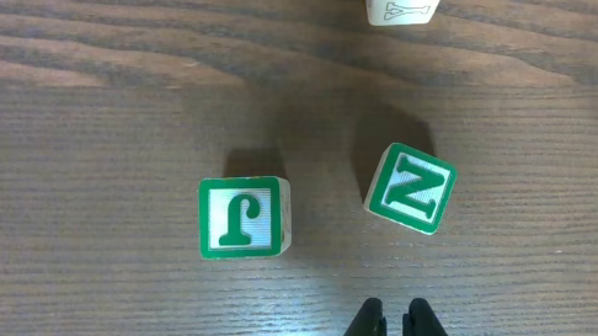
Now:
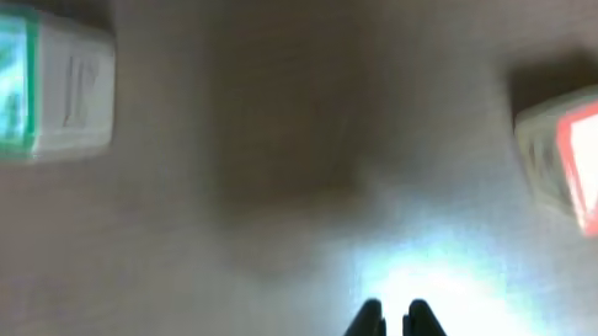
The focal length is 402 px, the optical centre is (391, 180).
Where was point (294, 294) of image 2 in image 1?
out of view
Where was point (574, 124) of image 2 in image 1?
out of view
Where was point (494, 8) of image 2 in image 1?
out of view
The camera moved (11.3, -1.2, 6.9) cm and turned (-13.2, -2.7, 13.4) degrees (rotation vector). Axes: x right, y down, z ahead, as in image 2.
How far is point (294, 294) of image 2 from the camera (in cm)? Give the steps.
In image 1: out of view, so can't triangulate
Estimated depth ≈ 13.5 cm
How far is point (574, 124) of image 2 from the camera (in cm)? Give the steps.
In image 1: out of view, so can't triangulate
Estimated depth ≈ 10.3 cm
